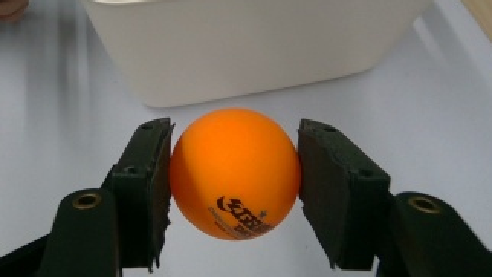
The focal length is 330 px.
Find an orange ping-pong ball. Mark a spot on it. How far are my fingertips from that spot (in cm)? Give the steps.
Where the fingertips would meet: at (227, 144), depth ≈ 11.2 cm
Orange ping-pong ball: at (234, 172), depth ≈ 8.1 cm
Ahead = object depth - fingertip depth = 8.1 - 11.2 = -3.1 cm
Right of the fingertips ≈ -0.1 cm
Down from the fingertips ≈ 0.4 cm
Straight-line distance = sqrt(ahead^2 + right^2 + down^2) = sqrt((-3.1)^2 + (-0.1)^2 + 0.4^2) = 3.1 cm
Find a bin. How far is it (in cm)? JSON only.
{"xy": [260, 20], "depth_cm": 20.8}
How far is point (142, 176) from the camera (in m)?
0.071
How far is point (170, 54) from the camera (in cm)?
22.5
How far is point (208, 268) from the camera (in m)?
0.255
